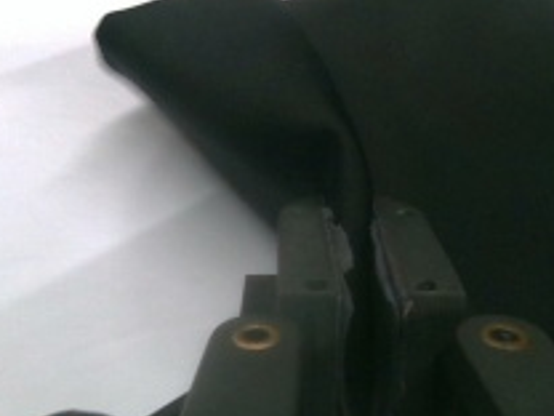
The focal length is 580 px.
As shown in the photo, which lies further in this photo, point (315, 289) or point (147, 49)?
point (147, 49)

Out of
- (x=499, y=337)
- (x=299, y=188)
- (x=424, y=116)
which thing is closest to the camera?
(x=499, y=337)

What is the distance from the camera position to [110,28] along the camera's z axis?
16.3 centimetres

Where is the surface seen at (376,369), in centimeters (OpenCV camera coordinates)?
(1.5, 2.5, 8.9)

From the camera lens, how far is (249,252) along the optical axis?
0.169m

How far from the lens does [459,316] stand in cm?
7.6

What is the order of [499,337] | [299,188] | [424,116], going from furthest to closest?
[424,116] → [299,188] → [499,337]

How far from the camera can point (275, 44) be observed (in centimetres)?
16.5

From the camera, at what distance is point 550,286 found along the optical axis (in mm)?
163

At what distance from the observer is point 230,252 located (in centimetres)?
16.8

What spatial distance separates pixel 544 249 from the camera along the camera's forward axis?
0.168 m

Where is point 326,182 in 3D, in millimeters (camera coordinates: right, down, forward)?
(11, -6, 134)

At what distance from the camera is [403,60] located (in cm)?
19.0

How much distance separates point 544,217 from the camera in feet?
0.564

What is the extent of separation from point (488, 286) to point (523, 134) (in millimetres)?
56

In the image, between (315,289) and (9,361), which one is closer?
(315,289)

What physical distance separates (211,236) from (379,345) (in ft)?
0.294

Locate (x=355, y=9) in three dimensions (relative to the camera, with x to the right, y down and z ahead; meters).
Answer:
(0.027, -0.067, 0.196)

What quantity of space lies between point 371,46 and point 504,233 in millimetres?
74

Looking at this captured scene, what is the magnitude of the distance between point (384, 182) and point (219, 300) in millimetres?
58

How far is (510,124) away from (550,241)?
1.63 inches

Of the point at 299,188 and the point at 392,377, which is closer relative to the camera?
the point at 392,377

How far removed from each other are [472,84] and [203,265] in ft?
0.350
